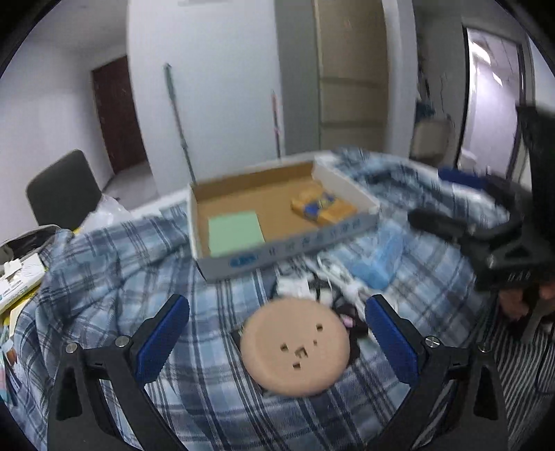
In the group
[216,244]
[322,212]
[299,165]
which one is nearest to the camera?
[216,244]

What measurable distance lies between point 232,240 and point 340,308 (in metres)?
0.156

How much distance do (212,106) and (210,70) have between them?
0.247m

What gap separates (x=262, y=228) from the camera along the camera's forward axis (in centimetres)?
29.5

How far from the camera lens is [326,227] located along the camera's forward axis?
9.33 inches

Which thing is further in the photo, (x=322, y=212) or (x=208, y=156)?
(x=208, y=156)

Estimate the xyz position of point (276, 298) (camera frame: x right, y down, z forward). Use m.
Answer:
(-0.001, 0.064, 0.207)

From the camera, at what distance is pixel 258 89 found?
115.7 cm

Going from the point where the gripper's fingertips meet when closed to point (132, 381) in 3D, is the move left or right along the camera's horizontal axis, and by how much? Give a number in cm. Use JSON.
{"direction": "left", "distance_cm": 4.6}

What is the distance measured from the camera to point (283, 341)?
0.135 m

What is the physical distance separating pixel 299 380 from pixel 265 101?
58.34 inches

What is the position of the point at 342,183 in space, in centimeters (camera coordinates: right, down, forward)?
(10.7, -8.4, 32.9)

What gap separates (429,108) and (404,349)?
81.17 inches

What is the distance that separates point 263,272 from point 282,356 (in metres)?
0.119

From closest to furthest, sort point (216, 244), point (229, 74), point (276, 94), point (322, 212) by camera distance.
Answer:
point (216, 244) → point (322, 212) → point (229, 74) → point (276, 94)

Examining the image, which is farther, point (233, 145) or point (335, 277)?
point (233, 145)

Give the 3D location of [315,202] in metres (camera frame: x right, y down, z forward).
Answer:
(0.057, -0.048, 0.310)

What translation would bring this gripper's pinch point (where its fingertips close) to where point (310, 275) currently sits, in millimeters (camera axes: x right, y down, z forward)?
(33, 5, 70)

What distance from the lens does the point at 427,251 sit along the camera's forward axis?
239 mm

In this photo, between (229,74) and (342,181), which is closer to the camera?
(342,181)

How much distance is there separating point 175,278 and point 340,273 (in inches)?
7.43

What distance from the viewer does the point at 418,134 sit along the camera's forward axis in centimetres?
137.8

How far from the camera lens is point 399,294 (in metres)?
0.197

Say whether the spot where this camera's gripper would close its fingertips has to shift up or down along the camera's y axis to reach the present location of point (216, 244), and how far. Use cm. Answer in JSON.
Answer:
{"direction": "up", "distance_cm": 2.2}

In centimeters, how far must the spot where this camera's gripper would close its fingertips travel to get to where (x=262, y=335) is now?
3.9

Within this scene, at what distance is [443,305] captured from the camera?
0.565 ft

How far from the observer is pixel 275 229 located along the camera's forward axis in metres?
0.293
